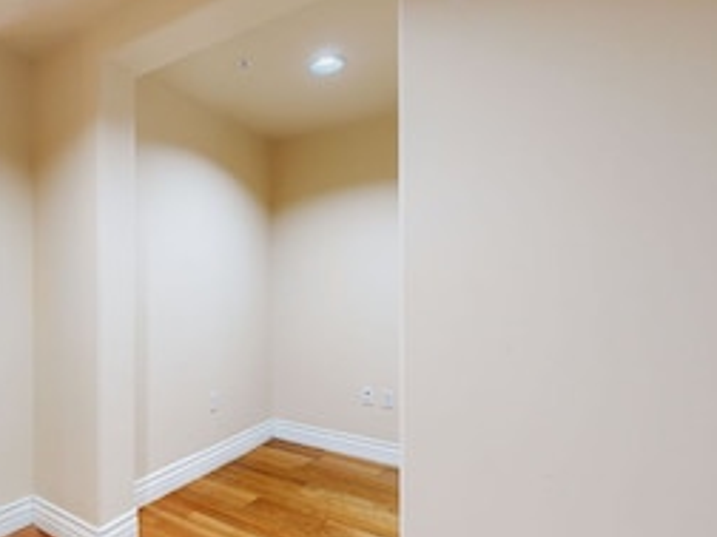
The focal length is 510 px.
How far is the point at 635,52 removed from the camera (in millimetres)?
1337

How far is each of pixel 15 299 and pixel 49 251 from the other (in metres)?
0.29

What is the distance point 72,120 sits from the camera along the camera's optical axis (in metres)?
1.98

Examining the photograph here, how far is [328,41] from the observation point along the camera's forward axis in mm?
2580

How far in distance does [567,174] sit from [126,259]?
5.29ft

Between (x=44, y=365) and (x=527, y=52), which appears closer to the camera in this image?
(x=527, y=52)

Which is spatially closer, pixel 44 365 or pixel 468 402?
pixel 468 402

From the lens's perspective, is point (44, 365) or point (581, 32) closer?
point (581, 32)

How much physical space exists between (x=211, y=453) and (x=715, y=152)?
2.66 meters

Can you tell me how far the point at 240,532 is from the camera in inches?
90.7

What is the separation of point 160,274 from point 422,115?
67.6 inches

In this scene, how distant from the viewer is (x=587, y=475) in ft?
4.35

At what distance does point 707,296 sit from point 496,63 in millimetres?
635

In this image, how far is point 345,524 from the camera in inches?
101

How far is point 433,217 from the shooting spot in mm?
1429

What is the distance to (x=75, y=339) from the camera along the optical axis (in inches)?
77.1

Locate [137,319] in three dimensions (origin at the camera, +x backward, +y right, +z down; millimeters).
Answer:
(-2423, -1199, 273)

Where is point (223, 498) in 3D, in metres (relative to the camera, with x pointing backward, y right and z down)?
(-2.62, -0.79, 1.25)

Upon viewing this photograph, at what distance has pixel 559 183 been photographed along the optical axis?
1.36m

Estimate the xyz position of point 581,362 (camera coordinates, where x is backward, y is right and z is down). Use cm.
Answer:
(-134, 39, 21)

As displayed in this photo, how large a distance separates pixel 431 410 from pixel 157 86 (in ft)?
7.37
